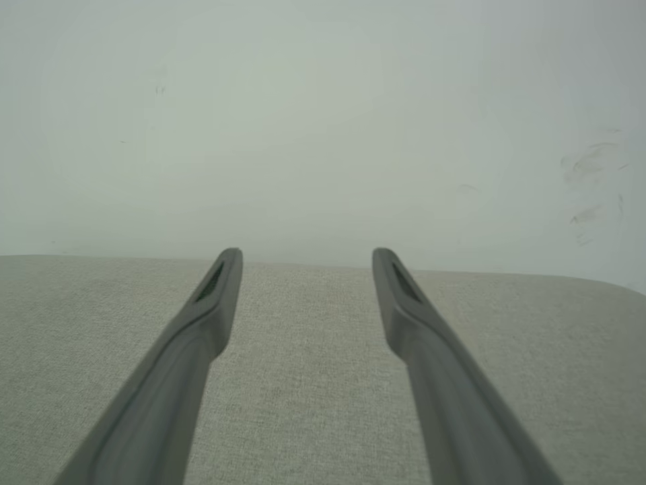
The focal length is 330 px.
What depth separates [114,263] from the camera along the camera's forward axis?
0.49 metres

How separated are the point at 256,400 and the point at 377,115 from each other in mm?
472

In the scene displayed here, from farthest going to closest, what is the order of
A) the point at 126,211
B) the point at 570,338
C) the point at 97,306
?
the point at 126,211 → the point at 97,306 → the point at 570,338

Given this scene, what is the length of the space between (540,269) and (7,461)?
0.76 m

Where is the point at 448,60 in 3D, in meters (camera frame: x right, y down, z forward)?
(0.193, -0.281, 0.509)

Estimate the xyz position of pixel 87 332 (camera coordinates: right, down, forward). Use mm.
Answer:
(-243, 93, 321)

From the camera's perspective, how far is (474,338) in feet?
1.05

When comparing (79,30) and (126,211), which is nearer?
(79,30)

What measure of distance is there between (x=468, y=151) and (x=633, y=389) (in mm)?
399

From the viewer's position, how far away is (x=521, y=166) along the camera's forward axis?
558 millimetres

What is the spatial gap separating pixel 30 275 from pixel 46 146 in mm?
356

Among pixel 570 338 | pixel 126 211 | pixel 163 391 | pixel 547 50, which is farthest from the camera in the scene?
pixel 126 211

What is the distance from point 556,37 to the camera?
0.48 m

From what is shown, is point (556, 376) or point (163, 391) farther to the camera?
point (556, 376)

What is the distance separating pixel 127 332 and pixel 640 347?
0.50 meters

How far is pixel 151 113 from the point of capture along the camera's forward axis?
593mm

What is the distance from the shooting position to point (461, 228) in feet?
2.01

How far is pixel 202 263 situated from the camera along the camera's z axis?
1.618 feet

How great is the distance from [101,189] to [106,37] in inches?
11.63

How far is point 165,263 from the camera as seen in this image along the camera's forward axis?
1.611 feet

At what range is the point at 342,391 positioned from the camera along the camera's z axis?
0.852 feet

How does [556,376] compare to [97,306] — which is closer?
[556,376]

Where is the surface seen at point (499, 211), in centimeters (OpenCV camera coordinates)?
(31.0, -5.5, 59.1)
